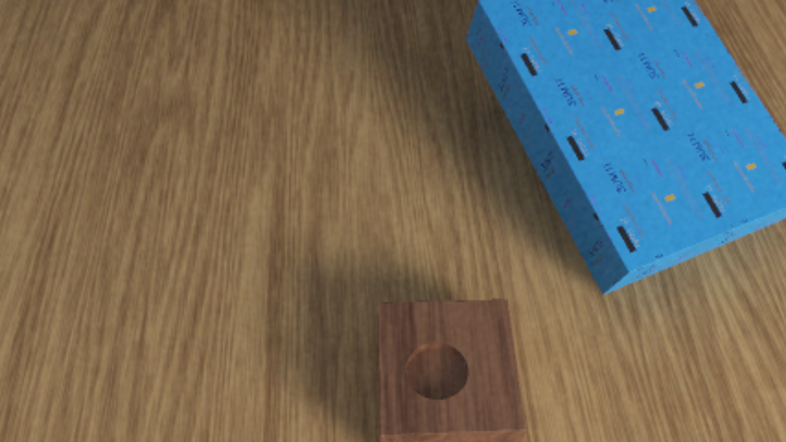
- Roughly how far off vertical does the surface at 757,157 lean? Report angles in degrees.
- 74°
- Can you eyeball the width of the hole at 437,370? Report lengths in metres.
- 0.036 meters
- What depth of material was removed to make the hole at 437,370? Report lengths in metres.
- 0.007 meters
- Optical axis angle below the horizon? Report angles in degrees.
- 51°
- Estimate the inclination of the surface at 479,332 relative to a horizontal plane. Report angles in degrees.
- 0°
